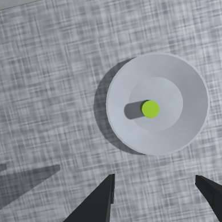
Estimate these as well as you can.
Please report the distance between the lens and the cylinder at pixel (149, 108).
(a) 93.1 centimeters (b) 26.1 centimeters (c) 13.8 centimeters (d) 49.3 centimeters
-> b
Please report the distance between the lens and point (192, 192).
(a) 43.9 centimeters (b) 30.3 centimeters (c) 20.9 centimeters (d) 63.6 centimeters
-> b
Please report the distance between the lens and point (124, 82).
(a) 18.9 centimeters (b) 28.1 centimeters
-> b
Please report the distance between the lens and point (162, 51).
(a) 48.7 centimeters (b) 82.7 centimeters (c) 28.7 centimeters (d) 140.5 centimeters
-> c
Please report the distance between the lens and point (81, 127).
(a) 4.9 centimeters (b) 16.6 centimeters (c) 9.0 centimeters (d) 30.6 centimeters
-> d
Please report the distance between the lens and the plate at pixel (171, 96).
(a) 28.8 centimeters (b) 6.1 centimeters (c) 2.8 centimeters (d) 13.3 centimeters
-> a
